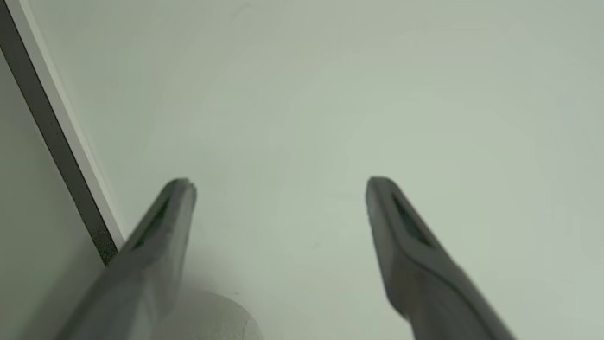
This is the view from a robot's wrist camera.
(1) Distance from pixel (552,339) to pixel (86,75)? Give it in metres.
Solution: approximately 1.014 meters
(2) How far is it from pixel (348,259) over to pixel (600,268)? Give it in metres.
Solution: approximately 0.444 meters
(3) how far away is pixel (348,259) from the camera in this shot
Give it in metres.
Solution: approximately 0.814 meters
